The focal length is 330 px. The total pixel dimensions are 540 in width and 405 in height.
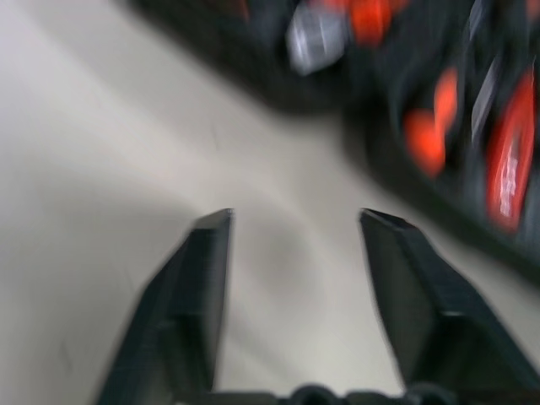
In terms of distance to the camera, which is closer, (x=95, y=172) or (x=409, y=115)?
(x=95, y=172)

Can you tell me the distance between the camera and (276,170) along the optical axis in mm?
129

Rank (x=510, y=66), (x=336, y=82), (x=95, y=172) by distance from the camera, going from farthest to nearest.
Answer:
(x=510, y=66) > (x=336, y=82) > (x=95, y=172)

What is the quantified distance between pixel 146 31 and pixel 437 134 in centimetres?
12.7

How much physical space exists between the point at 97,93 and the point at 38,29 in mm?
32

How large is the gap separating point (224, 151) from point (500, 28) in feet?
0.524

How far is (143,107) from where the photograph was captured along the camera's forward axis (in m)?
0.125

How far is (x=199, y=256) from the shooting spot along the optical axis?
0.072m

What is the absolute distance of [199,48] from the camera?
14.1 centimetres

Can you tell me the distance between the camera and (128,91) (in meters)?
0.126

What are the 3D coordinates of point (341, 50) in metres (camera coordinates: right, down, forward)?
(0.028, -0.062, 0.133)

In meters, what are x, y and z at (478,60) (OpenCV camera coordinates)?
(0.101, -0.070, 0.161)

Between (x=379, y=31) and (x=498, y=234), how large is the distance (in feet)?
0.320

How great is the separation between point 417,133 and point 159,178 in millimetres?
102

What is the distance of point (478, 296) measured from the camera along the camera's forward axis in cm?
6.5

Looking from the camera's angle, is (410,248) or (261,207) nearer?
(410,248)

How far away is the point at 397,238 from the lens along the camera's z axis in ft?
0.253

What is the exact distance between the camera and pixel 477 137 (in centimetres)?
14.6

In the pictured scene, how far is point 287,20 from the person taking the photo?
131 mm

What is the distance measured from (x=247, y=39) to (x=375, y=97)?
57 millimetres

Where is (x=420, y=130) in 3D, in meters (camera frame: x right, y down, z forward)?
(0.061, -0.030, 0.136)

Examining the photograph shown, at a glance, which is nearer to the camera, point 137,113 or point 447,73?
point 137,113

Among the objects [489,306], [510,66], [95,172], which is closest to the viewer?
[489,306]
